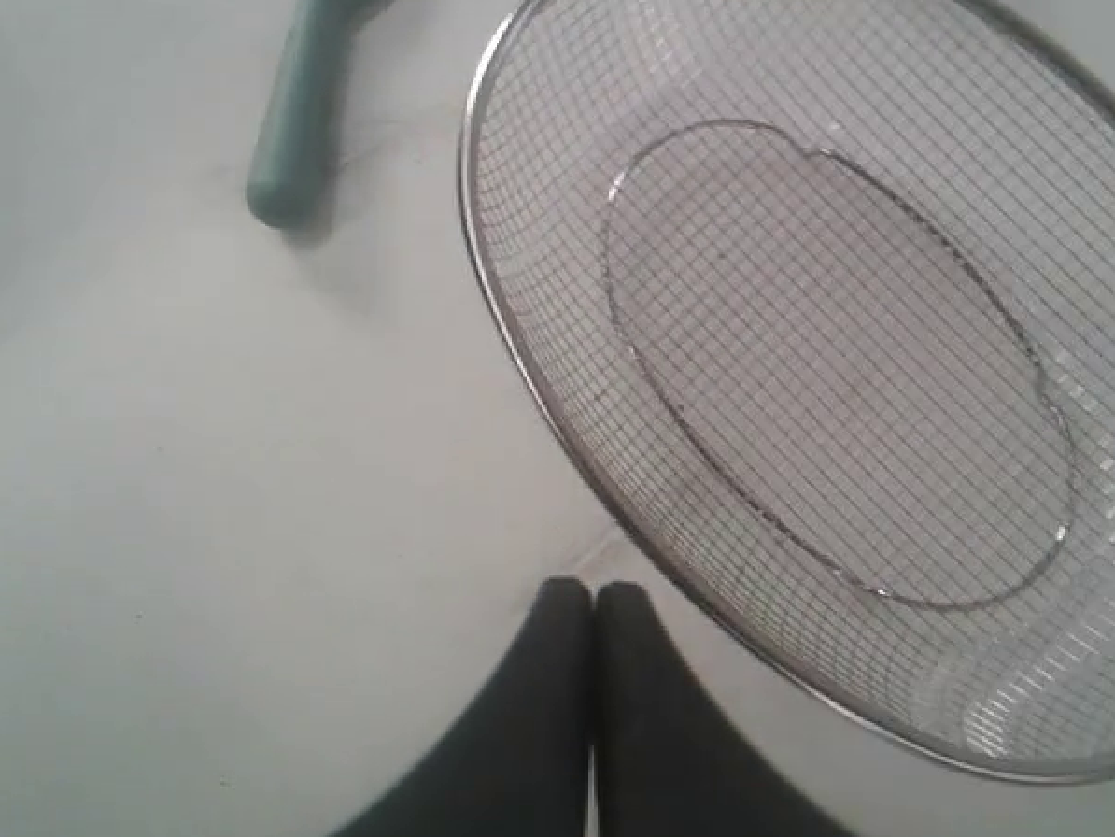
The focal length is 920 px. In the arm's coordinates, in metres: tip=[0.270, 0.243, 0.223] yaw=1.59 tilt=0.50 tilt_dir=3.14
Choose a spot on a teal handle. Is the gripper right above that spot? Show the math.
Teal handle: at (292, 165)
Spot straight below the gripper: (575, 586)
Gap right in the picture ~ -0.105 m
Gap up in the picture ~ 0.148 m
Picture right, in the arm's axes = (cos(yaw), sin(yaw)) = (cos(1.59), sin(1.59)) = (-0.019, 1.000)
Picture up, in the arm's axes = (-sin(yaw), cos(yaw)) = (-1.000, -0.019)
Move = gap right * picture right + gap up * picture up = -0.105 * (-0.019, 1.000) + 0.148 * (-1.000, -0.019) = (-0.146, -0.108) m
Goal = tip + move = (0.270, 0.243) + (-0.146, -0.108) = (0.124, 0.135) m
Distance to move = sqrt((-0.146)**2 + (-0.108)**2) = 0.182 m
Lined up (within 0.02 m)? 0.182 >= 0.02, so no
